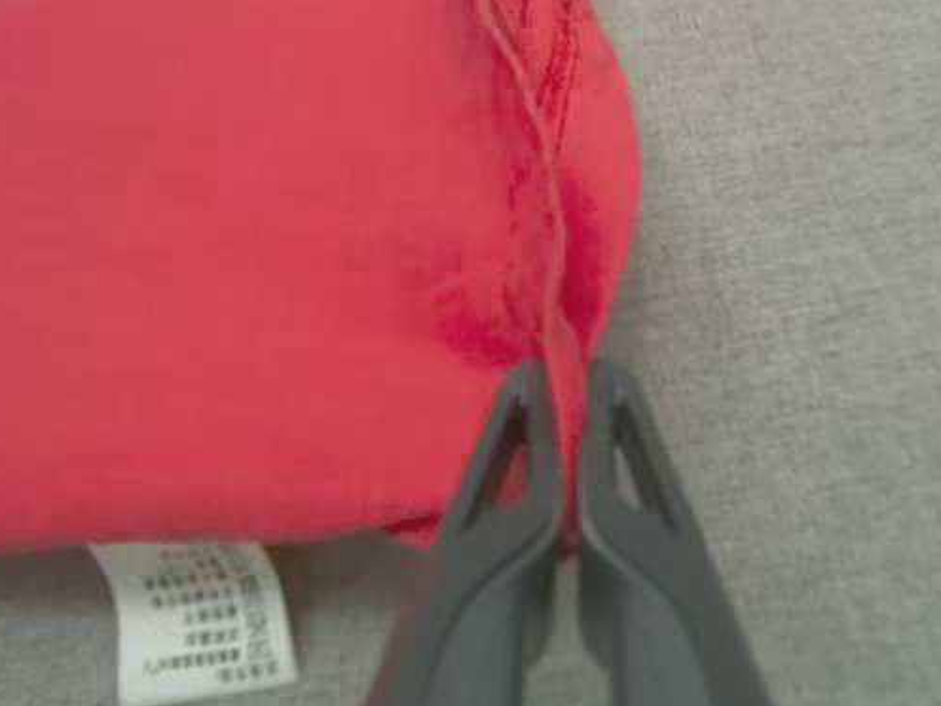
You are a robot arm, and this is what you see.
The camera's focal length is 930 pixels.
Q: How much is the width of the white care label? In centimeters, please. Number only.
A: 2.4
